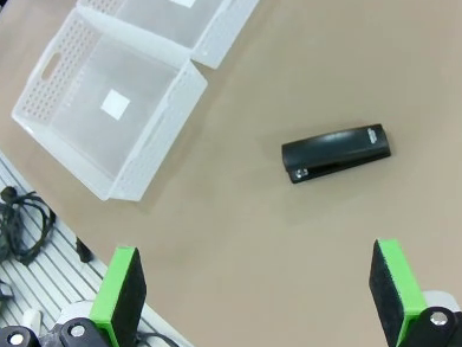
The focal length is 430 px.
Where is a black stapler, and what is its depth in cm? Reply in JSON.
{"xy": [319, 155], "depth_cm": 45.4}
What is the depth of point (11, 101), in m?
0.781
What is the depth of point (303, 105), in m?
0.527
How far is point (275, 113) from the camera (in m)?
0.539
